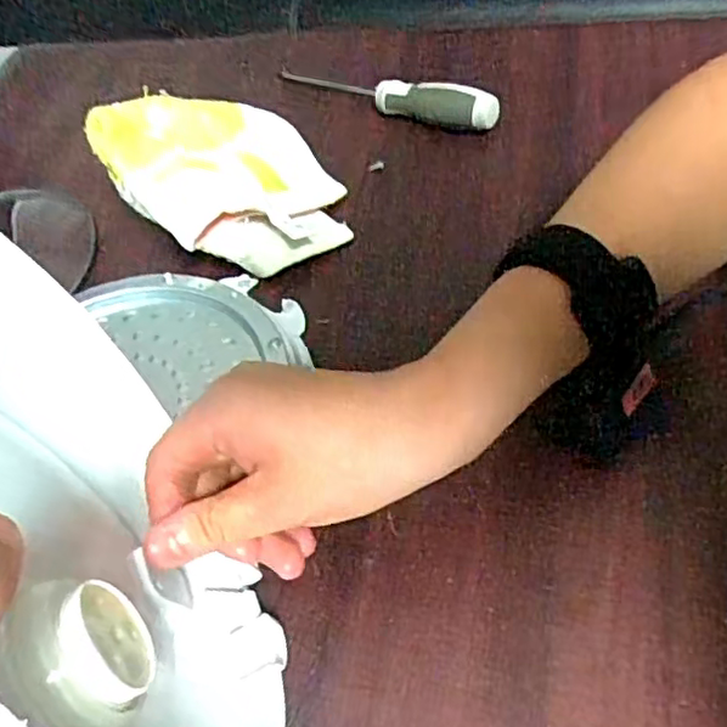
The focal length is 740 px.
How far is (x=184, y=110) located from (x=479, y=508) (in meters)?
0.32

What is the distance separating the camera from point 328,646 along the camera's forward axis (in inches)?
11.96

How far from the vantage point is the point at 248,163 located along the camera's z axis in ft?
1.56

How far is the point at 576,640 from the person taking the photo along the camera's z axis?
0.964 ft

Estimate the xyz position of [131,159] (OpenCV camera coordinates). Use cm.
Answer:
(-13.7, -12.1, 44.0)

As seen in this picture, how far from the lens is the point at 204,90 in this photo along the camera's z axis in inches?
24.32

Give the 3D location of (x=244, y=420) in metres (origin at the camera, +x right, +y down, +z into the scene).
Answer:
(-0.041, 0.020, 0.258)

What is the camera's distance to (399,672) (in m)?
0.29

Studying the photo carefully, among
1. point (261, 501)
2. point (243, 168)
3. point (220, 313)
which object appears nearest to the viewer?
point (261, 501)

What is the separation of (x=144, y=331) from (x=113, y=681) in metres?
0.27

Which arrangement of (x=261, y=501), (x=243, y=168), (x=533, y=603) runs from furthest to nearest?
(x=243, y=168) → (x=533, y=603) → (x=261, y=501)

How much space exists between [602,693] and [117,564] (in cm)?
18.6

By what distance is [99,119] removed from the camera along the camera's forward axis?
0.44 metres

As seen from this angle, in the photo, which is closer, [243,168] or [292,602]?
[292,602]

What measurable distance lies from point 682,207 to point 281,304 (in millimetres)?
214

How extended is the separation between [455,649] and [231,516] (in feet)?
0.35

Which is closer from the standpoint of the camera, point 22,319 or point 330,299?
point 22,319

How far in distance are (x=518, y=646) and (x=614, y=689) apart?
38 mm

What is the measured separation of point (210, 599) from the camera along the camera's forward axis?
301 mm

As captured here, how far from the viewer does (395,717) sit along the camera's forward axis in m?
0.28

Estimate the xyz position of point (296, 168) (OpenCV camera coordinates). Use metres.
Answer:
(-0.044, -0.128, 0.486)

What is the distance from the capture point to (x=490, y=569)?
31.0cm

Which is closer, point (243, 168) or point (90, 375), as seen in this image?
point (90, 375)
